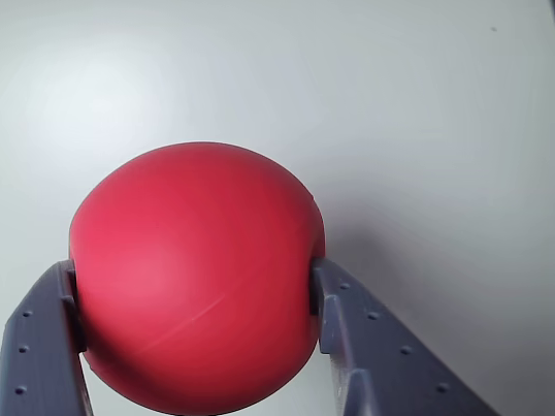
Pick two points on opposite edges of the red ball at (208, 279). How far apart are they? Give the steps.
True size ≈ 5.1 cm
Edge pixels: (77, 279), (307, 279)
Size in the image = 307 - 77 = 230 px
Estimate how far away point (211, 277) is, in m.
0.11
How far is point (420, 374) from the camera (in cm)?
8.4
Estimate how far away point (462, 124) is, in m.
0.25
